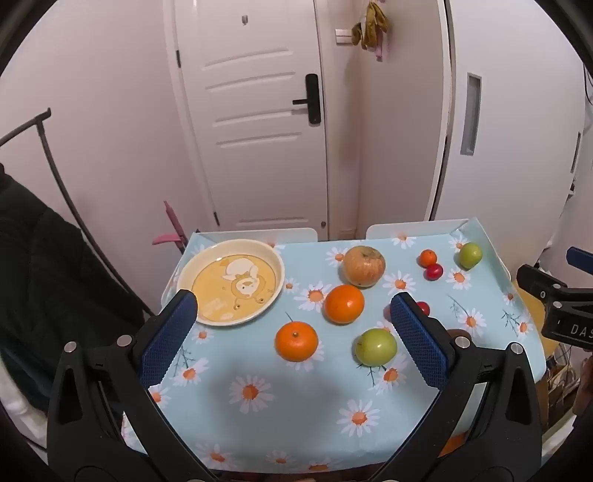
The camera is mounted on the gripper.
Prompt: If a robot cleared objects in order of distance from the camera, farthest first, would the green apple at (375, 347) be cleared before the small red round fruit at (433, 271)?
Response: No

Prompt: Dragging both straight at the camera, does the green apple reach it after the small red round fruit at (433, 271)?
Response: No

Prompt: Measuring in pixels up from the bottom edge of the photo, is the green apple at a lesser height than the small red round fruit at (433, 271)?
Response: Yes

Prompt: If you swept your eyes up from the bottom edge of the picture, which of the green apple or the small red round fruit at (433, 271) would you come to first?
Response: The green apple

